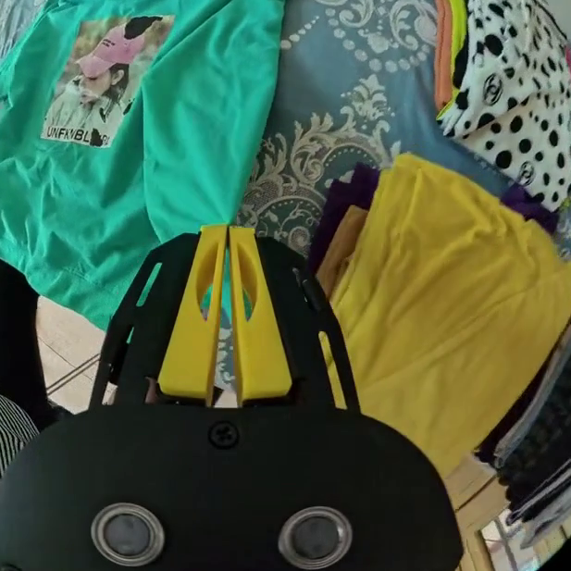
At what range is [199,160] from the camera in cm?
28.2

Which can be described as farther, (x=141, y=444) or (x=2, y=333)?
(x=2, y=333)

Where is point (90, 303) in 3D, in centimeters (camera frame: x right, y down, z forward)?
(-28.9, 3.9, 31.8)

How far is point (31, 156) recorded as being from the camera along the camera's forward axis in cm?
26.7

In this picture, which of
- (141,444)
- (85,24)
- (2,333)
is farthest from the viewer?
(2,333)

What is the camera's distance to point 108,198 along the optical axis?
0.949ft

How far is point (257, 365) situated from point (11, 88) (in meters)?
0.666

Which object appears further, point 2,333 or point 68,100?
point 2,333

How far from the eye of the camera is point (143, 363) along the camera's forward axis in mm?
61

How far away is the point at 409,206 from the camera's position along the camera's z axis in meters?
0.222

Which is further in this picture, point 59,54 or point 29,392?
point 29,392

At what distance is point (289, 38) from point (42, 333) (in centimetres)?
145.8

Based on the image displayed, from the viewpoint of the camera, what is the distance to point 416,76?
10.73 inches

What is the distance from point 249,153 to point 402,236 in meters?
0.196

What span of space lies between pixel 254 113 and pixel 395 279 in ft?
0.819

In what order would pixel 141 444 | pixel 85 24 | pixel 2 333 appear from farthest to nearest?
pixel 2 333 > pixel 85 24 > pixel 141 444

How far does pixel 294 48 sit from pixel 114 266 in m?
0.406

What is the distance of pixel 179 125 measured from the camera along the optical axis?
273 millimetres

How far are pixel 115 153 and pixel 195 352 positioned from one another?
1.133ft

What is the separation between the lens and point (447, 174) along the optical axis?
0.222m

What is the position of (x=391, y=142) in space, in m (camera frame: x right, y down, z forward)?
(0.146, -0.176, 0.295)

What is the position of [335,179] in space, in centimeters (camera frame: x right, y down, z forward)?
(6.3, -12.2, 28.9)

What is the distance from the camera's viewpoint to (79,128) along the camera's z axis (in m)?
0.267
